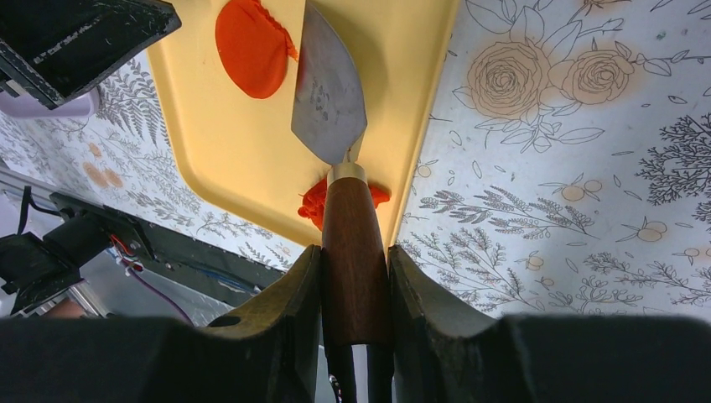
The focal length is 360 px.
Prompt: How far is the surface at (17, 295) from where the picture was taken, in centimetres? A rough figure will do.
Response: 43 cm

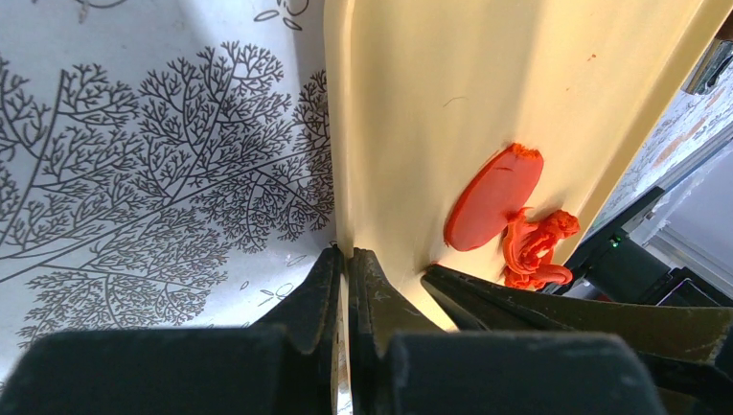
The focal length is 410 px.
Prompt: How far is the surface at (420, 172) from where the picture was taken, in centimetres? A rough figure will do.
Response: 15 cm

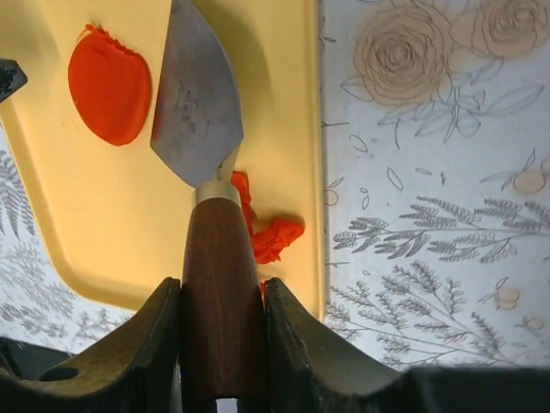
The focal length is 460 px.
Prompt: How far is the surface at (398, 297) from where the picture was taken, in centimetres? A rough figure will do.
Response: 26 cm

